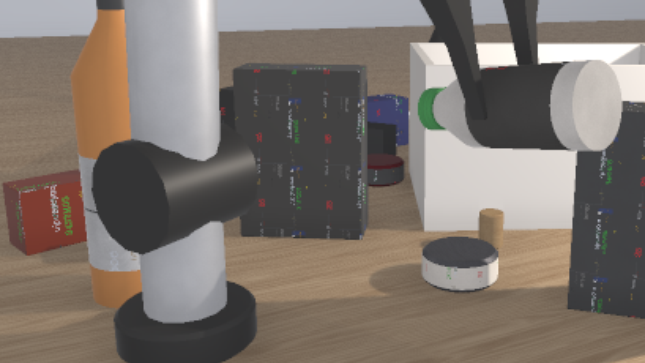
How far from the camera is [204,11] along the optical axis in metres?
0.594

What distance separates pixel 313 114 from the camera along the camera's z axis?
89.6 cm

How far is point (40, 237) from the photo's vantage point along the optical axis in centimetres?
92.7

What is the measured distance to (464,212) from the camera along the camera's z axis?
0.942 m

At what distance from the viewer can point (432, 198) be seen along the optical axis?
0.939 metres

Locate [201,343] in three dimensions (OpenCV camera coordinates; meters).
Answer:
(-0.100, 0.136, 0.639)

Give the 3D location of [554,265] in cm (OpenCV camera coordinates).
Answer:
(27.2, 9.9, 82.5)

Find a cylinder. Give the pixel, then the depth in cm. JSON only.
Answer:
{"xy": [491, 226], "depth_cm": 87.1}

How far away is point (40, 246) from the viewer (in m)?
0.930

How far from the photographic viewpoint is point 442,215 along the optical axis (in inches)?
37.20

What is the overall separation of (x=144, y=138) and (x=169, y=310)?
0.500ft

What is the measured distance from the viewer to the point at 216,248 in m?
0.662
